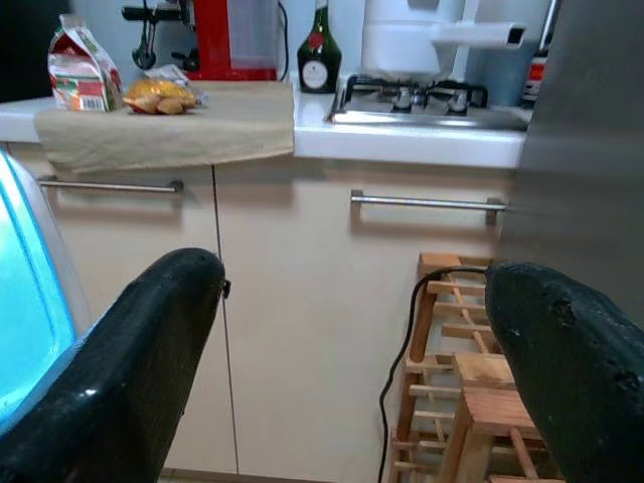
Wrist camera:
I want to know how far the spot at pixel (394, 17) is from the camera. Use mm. 711 mm
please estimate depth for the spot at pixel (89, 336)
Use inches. 2.5 in
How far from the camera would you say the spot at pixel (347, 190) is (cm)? 53.7 cm
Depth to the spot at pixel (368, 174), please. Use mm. 525 mm
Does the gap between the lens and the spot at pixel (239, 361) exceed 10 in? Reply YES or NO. YES
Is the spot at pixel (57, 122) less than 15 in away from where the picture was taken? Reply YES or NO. NO
